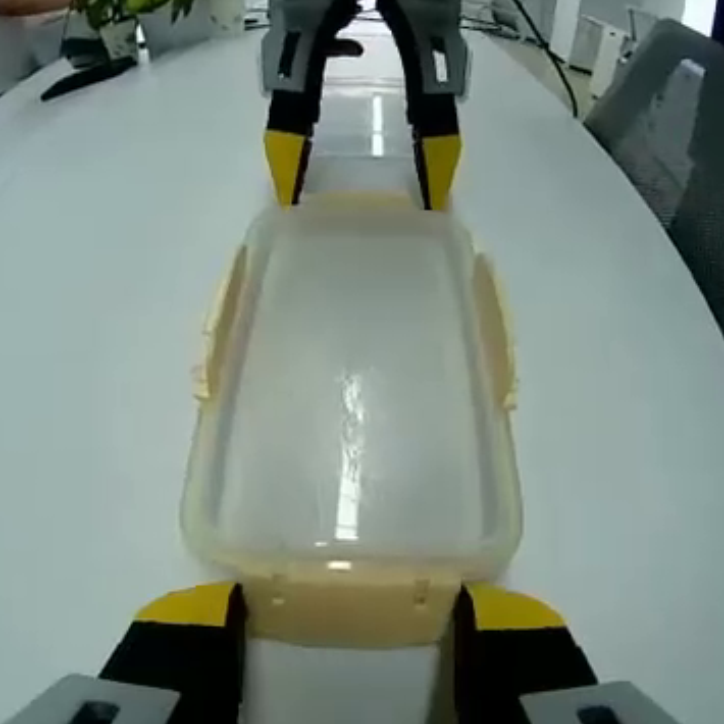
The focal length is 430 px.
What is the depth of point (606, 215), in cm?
23.9
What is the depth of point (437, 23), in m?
0.15
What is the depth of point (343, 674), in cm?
10.8
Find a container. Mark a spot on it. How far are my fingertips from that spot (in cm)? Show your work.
Where the fingertips would meet: pixel (344, 554), depth ≈ 12.4 cm
Container: pixel (351, 470), depth ≈ 14.2 cm
Forward = object depth − fingertip depth = 14.2 − 12.4 = 1.8 cm
Right of the fingertips ≈ 0.2 cm
Down from the fingertips ≈ -2.3 cm
Straight-line distance = √(forward² + right² + down²) = √(1.8² + 0.2² + (-2.3)²) = 2.9 cm
